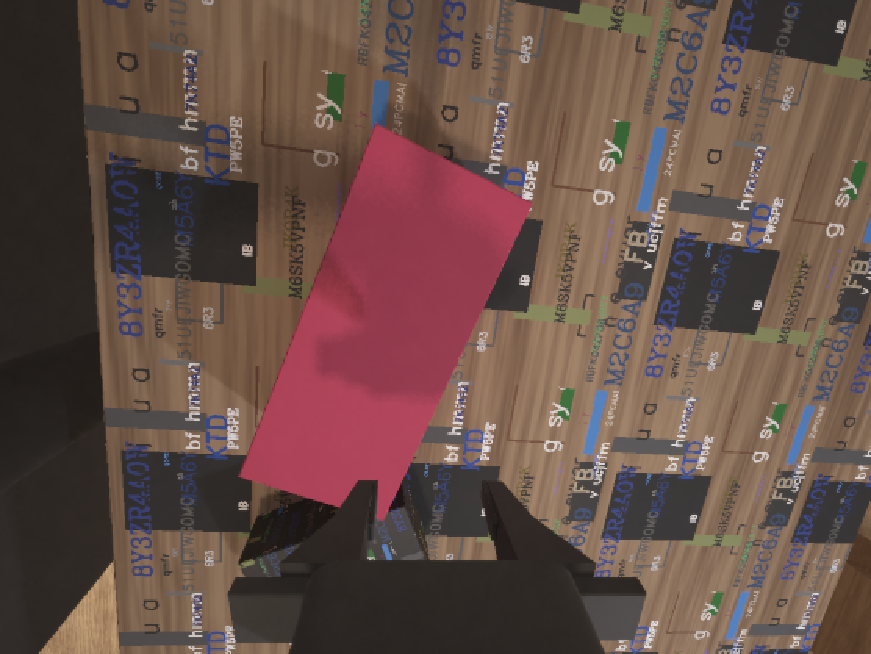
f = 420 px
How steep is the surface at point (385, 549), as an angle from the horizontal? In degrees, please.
0°
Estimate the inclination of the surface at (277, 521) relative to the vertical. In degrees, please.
0°
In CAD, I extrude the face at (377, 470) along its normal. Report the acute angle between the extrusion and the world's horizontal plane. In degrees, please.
90°
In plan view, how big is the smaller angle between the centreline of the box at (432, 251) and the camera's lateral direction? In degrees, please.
66°
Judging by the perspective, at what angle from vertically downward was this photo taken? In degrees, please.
15°
